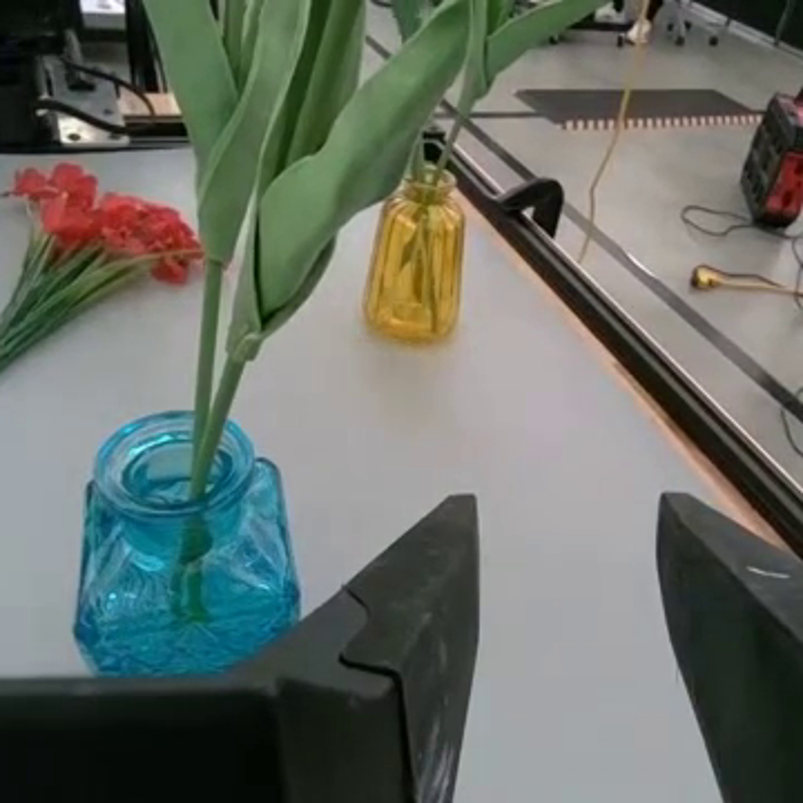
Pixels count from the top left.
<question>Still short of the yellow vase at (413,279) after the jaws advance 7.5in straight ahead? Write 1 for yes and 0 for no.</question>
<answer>1</answer>
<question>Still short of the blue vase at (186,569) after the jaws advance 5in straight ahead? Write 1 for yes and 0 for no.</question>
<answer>0</answer>
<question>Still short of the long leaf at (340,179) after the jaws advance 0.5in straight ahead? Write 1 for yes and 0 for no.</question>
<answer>1</answer>
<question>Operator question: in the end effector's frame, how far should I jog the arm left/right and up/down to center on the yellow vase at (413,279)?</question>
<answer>71mm left, 35mm down</answer>
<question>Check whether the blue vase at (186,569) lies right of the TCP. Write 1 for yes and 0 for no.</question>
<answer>0</answer>
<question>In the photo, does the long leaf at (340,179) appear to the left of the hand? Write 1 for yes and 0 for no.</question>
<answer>1</answer>
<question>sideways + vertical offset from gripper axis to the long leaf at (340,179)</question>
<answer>38mm left, 49mm up</answer>
